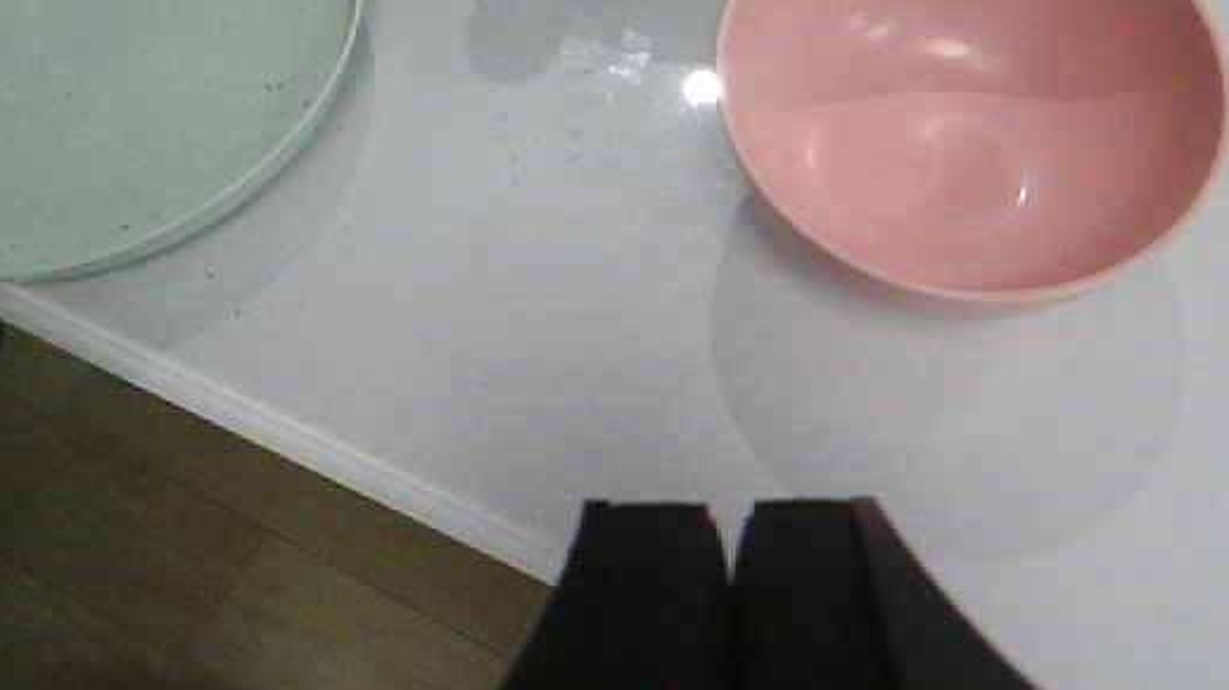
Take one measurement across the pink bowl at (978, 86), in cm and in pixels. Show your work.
Physical span: about 13.1 cm
Edges: (724, 87), (1225, 87)
Span in pixels = 1225 - 724 = 501 px
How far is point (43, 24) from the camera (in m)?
0.373
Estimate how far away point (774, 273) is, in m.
0.348
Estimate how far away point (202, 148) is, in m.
0.353
